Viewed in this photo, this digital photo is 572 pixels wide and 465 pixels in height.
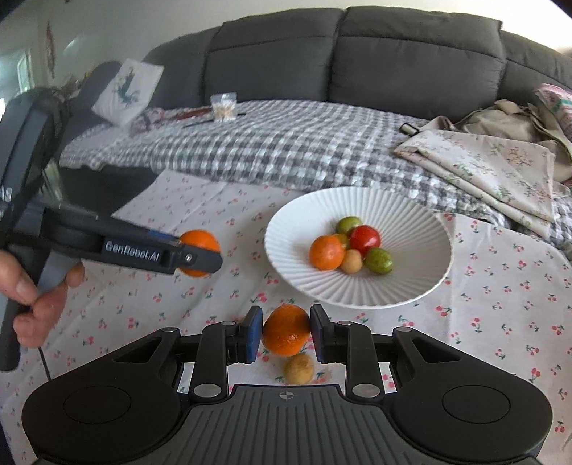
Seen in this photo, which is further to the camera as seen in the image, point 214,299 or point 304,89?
point 304,89

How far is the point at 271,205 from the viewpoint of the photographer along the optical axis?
16.82 inches

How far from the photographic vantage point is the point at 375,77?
73.7 centimetres

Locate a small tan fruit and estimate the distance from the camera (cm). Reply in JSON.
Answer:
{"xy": [299, 367], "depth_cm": 19.5}

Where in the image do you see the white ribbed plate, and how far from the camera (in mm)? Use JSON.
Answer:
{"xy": [414, 242], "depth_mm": 301}

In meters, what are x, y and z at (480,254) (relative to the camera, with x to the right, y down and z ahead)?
(0.259, 0.026, 0.293)

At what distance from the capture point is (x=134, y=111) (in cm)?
110.6

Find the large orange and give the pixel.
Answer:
[198, 241]

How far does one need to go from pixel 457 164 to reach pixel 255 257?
346 millimetres

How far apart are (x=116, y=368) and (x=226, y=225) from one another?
0.35 m

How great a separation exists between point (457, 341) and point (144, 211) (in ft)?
1.72

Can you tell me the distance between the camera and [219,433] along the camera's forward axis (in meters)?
0.04

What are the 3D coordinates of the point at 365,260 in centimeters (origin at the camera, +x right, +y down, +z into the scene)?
(8.6, 3.0, 28.5)

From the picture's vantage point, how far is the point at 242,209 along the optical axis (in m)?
0.43

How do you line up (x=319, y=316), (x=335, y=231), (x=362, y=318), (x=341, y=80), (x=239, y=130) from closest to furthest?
(x=319, y=316) < (x=362, y=318) < (x=335, y=231) < (x=239, y=130) < (x=341, y=80)

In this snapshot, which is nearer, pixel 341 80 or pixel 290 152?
pixel 290 152

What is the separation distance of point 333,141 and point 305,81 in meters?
0.54

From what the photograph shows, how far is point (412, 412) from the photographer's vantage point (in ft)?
0.14

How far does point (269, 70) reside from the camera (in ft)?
2.96

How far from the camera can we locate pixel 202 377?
6.0 centimetres
